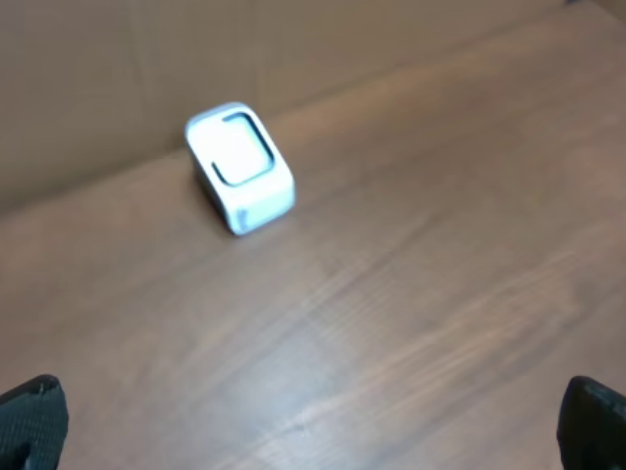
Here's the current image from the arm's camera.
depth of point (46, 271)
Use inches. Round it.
About 20 in.
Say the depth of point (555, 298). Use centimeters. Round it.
About 56 cm.
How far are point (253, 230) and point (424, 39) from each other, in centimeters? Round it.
About 43 cm.
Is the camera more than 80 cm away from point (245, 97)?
No.
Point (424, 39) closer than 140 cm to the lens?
Yes.
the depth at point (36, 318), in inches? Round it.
About 19 in.
